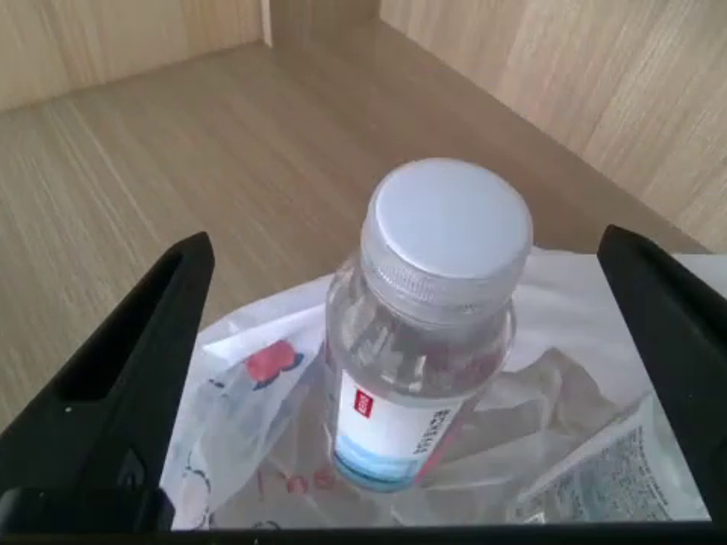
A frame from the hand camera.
Need the closer of the spot at pixel x=134, y=370 and the spot at pixel x=109, y=232 to the camera. Answer in a sentence.
Answer: Of the spot at pixel x=134, y=370 and the spot at pixel x=109, y=232, nearest the camera position is the spot at pixel x=134, y=370.
Is the spot at pixel x=724, y=43 out past 20 inches from the camera? True or false?
Answer: False
Give me the direct distance from the spot at pixel x=134, y=370 to the spot at pixel x=247, y=224. (Unit: inches) Reply in plain English.
Answer: Straight-line distance, the spot at pixel x=134, y=370 to the spot at pixel x=247, y=224: 10.3 inches.
Need the camera-distance difference: the spot at pixel x=85, y=171 minus the spot at pixel x=709, y=24. (Unit: inches) Answer in a sentence.
Answer: Seen from the camera, the spot at pixel x=85, y=171 lies further off than the spot at pixel x=709, y=24 by about 2.3 inches.
Tell me how far into the scene the spot at pixel x=247, y=224 sits, measured from the camera. (Unit: inches) Answer in a sentence.
Answer: The camera is separated from the spot at pixel x=247, y=224 by 13.0 inches.
I'd like the distance from the camera to the spot at pixel x=58, y=358. (Unit: inches) Answer in a sentence.
Answer: From the lens, the spot at pixel x=58, y=358 is about 10.6 inches away.
Work out how far the spot at pixel x=85, y=171 is from the spot at pixel x=109, y=232. (Unit: inches) Answer in a sentence.
Answer: The spot at pixel x=109, y=232 lies at a distance from the spot at pixel x=85, y=171 of about 2.5 inches.
What is the distance between the spot at pixel x=709, y=24 and the spot at pixel x=724, y=43, measured point to point? (Unit: inches) Answer in a sentence.
Answer: Measured in 3D, the distance from the spot at pixel x=709, y=24 to the spot at pixel x=724, y=43 is 0.6 inches.
